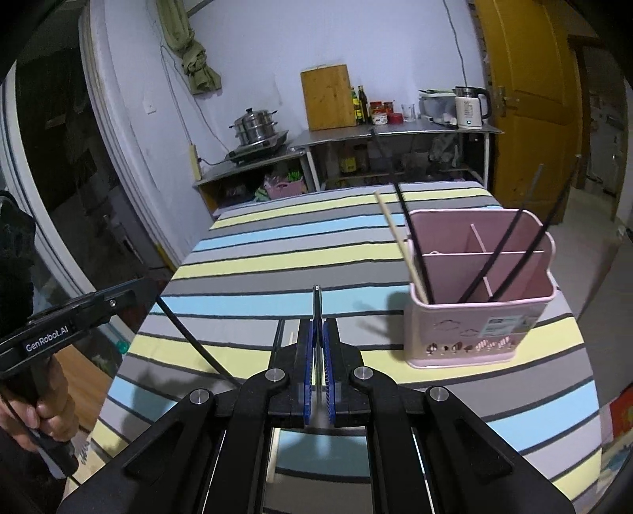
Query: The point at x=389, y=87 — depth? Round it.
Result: 121 centimetres
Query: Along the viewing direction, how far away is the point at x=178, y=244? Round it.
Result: 132 centimetres
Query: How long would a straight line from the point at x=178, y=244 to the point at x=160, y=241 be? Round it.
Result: 13 centimetres
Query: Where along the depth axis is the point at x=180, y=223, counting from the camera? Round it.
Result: 129 centimetres
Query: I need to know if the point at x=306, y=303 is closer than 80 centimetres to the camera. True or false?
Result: true
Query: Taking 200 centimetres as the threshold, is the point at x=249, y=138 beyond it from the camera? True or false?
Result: false
